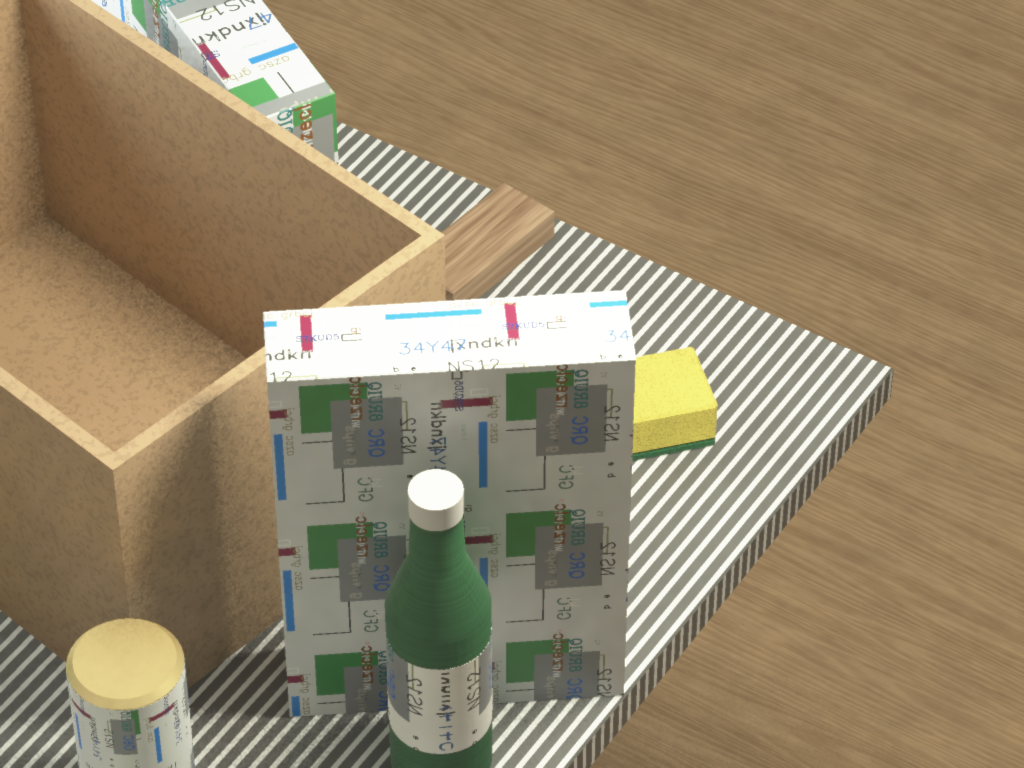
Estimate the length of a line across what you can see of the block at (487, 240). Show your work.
Physical span ≈ 4.9 cm
Edges: (465, 213), (511, 269)
Apparent span = √((511 - 465)² + (269 - 213)²) = 72 px
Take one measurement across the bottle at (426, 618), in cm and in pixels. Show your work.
Physical span ≈ 5.9 cm
Edges: (385, 618), (491, 618)
Apparent span = 491 - 385 = 106 px
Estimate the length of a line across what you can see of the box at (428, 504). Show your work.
Physical span ≈ 19.9 cm
Edges: (276, 514), (630, 492)
Apparent span = √((630 - 276)² + (514 - 492)²) = 355 px
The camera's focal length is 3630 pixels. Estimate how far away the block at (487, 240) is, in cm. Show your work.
Distance = focal length · physical span / apparent span = 3630 · 4.9 / 72 = 247.0 cm
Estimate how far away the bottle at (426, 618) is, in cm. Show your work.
Distance = focal length · physical span / apparent span = 3630 · 5.9 / 106 = 202.0 cm
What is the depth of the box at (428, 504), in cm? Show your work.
Distance = focal length · physical span / apparent span = 3630 · 19.9 / 355 = 203.5 cm
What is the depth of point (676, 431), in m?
2.29
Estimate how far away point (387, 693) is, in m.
2.14
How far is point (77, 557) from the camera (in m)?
2.09
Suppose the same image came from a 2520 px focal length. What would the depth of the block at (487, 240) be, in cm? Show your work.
Distance = focal length · physical span / apparent span = 2520 · 4.9 / 72 = 171.5 cm
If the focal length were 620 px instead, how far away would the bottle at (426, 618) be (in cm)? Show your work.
Distance = focal length · physical span / apparent span = 620 · 5.9 / 106 = 34.5 cm
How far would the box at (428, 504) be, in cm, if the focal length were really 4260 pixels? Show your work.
Distance = focal length · physical span / apparent span = 4260 · 19.9 / 355 = 238.8 cm
